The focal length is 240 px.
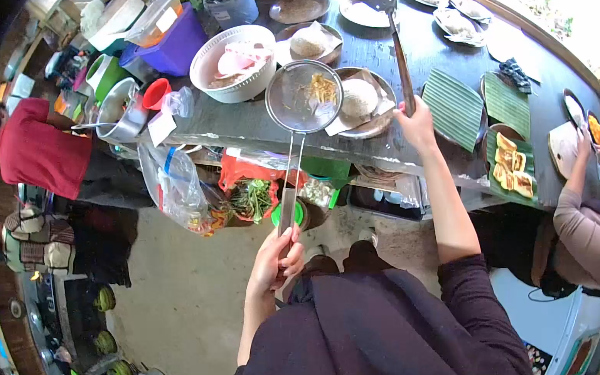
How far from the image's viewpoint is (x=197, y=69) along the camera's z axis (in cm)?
49.1

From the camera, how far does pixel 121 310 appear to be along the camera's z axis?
1519 millimetres

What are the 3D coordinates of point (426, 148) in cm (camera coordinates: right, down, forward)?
(21.3, -7.0, 35.9)

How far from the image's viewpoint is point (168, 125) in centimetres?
58.2

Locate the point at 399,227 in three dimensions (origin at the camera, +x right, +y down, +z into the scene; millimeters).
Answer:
(606, 240, 1342)

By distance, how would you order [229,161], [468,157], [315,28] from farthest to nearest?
[229,161]
[315,28]
[468,157]

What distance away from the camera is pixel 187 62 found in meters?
0.573

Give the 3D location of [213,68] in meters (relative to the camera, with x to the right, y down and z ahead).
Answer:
(-0.226, -0.308, 0.525)

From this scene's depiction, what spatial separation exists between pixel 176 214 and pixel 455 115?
1144mm

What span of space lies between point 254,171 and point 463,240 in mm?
834

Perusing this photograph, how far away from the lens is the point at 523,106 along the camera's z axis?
1.373 feet

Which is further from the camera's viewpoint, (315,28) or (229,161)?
(229,161)

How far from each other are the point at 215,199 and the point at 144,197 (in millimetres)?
547

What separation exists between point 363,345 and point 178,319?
1.812 meters

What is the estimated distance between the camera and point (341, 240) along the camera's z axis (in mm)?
1354

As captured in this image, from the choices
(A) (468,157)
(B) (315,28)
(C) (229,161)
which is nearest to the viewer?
(A) (468,157)

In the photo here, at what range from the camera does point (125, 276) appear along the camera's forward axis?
153.8 centimetres

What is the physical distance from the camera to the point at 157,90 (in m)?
0.603

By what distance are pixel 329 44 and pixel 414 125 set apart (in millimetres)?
342

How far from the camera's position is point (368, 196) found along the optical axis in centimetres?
129.6

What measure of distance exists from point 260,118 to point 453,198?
44.5 centimetres

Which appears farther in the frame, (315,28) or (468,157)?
(315,28)

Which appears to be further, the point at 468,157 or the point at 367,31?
the point at 367,31
